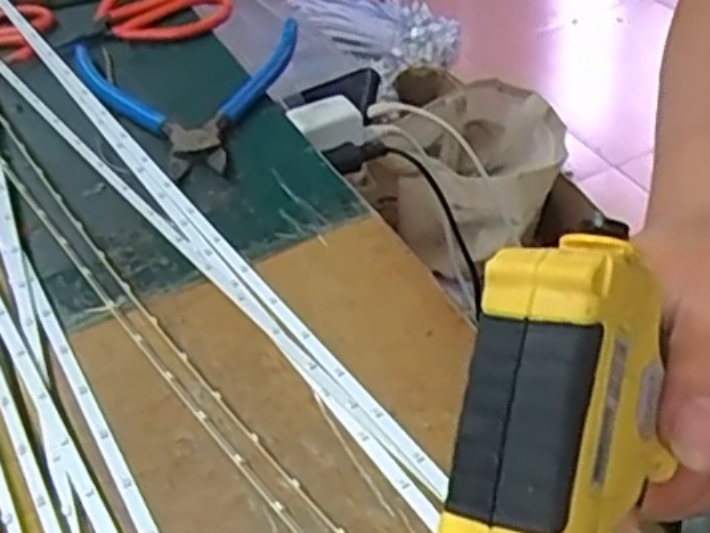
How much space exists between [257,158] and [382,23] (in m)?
0.896

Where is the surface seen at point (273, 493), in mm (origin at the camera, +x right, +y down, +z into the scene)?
(-28, 78, 307)

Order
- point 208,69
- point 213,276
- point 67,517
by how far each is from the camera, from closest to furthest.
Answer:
point 67,517 < point 213,276 < point 208,69

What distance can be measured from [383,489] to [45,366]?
0.145 m

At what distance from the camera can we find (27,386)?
34.2 cm

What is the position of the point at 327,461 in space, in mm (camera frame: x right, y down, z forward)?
(-10, 69, 317)

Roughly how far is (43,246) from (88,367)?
0.282 ft

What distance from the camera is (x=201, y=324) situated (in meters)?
0.373

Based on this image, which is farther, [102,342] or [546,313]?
[102,342]

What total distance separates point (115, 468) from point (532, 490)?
0.189 metres

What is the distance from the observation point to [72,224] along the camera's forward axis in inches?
16.27

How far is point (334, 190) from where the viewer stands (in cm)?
43.8

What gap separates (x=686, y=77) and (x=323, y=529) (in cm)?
23.4

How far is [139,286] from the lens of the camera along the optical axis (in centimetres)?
39.7

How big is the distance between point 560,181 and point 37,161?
532 millimetres

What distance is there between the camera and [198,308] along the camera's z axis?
0.381 metres

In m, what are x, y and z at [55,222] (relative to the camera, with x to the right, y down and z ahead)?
(-0.136, -0.020, 0.417)

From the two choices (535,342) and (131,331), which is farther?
(131,331)

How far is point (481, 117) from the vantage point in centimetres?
93.4

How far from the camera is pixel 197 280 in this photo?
1.291 ft

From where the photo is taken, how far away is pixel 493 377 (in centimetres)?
19.0

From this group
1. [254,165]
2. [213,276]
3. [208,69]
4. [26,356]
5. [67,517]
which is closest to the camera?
[67,517]

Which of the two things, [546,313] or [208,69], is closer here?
[546,313]
